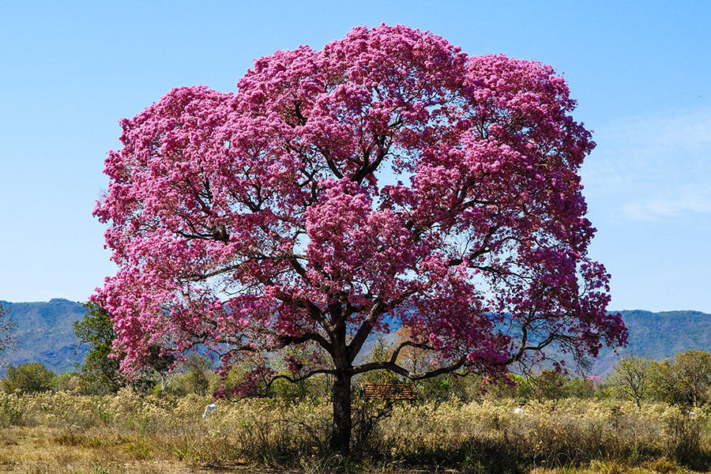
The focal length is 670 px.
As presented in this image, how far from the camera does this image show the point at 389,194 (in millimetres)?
18594

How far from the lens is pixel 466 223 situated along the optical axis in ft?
60.1

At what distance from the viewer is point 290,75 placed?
19.5 m

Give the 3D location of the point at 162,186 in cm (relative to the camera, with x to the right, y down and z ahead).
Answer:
(-540, -140, 1875)

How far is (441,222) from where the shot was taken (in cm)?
1827

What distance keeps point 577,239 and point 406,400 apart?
17789mm

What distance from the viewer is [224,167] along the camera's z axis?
17.8 metres

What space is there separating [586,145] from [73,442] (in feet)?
60.7

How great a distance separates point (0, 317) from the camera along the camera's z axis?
1537 inches

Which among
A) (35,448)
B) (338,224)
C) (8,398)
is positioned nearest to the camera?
(338,224)

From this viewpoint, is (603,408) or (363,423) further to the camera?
(603,408)

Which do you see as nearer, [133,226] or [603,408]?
[133,226]

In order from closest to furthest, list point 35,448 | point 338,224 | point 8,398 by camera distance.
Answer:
point 338,224, point 35,448, point 8,398

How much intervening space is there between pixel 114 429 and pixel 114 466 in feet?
23.5

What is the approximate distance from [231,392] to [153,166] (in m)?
7.06

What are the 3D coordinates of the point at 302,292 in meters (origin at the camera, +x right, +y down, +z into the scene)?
(-1.34, 1.42, 17.05)

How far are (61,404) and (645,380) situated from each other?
46.4 m

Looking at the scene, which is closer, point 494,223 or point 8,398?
point 494,223

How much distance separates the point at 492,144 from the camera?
59.5ft

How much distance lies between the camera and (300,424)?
21844 mm

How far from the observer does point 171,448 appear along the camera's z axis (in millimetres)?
19562

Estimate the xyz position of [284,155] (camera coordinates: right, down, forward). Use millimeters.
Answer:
(-1887, -2158, 17703)

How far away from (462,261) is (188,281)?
7519 millimetres
